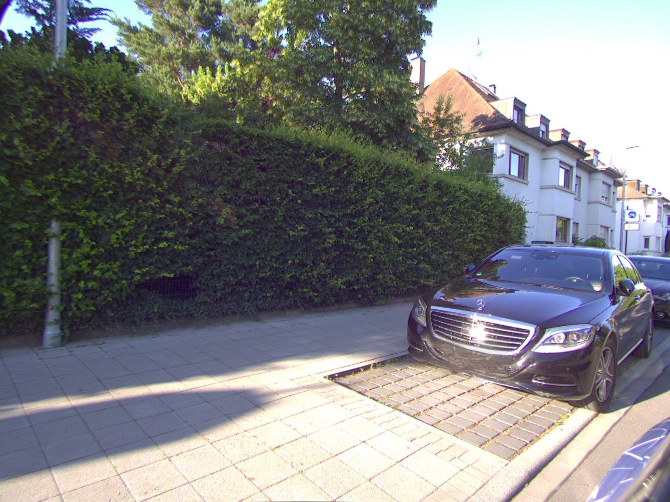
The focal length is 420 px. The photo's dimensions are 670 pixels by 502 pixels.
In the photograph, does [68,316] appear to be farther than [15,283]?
Yes

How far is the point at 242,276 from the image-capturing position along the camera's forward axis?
20.7 feet

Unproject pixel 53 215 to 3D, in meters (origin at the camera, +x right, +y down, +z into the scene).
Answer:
(-3.12, -0.38, 4.38)

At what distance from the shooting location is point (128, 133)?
4.86m

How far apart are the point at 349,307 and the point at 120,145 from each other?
5004mm

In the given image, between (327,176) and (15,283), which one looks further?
(327,176)

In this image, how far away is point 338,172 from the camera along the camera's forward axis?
24.0ft

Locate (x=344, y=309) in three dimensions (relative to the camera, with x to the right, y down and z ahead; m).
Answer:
(0.15, 1.06, 7.83)

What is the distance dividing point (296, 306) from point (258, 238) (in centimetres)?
150

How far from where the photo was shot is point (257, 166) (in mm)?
6535

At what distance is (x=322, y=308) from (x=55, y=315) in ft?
14.4

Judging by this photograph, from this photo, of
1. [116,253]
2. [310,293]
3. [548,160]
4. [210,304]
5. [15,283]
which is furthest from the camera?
[548,160]

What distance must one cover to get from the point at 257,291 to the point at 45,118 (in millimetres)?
3629

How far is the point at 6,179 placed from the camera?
4.04 m

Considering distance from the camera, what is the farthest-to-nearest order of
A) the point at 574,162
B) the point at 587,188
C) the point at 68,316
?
the point at 587,188 > the point at 574,162 > the point at 68,316

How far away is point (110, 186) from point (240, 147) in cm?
201

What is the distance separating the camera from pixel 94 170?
15.2 ft

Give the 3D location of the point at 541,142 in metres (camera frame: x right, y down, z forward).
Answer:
(11.02, -5.62, 23.14)

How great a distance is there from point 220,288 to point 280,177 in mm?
1892

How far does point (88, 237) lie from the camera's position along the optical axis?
458 cm

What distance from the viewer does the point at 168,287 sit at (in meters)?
5.95

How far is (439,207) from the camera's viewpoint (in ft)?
32.6
